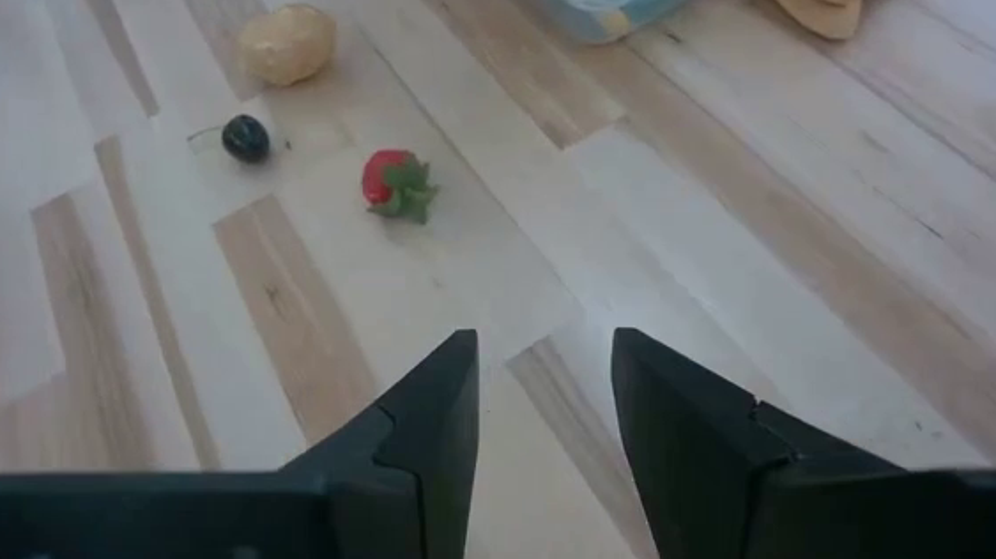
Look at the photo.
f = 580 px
**I need the approach-axis distance from the fingertips to the strawberry @ [397, 188]. Use cm. No need to be exact. Don't use digits.**
Eighteen centimetres

**Is the tool tip left of the strawberry @ [397, 188]? (yes/no)**
No

